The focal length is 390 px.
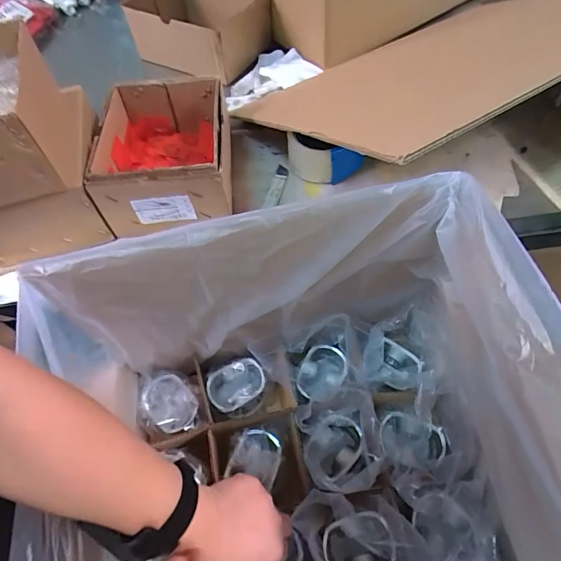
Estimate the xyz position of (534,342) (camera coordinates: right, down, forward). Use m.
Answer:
(0.161, 0.039, 0.247)

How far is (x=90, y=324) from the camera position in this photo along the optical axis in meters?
0.390

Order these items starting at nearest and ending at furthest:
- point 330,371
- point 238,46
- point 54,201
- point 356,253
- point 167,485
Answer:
point 167,485 < point 356,253 < point 54,201 < point 330,371 < point 238,46

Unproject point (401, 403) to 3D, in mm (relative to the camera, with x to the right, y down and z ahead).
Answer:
(145, 147, 468)

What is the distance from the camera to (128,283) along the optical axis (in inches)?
13.25

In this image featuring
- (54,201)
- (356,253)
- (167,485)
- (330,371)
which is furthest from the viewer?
(330,371)

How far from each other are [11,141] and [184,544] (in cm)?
38.1

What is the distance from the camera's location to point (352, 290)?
421 millimetres

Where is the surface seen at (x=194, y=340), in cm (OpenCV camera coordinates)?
(-10.2, 7.1, 46.2)

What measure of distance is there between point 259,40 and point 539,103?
0.471 meters

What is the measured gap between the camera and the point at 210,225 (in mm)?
318

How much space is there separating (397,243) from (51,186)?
0.355m

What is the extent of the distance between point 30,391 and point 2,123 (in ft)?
0.803

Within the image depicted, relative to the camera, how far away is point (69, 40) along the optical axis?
2.735 ft

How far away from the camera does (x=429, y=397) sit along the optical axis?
45.4cm

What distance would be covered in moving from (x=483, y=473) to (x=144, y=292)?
36.7 cm

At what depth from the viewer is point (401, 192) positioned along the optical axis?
32.1 cm

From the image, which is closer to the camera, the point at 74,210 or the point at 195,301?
the point at 195,301

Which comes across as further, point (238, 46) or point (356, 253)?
point (238, 46)

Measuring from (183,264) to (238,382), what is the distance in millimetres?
239

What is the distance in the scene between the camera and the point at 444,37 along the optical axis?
2.177ft

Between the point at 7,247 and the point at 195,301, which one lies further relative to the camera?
the point at 7,247

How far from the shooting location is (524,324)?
25.3 centimetres
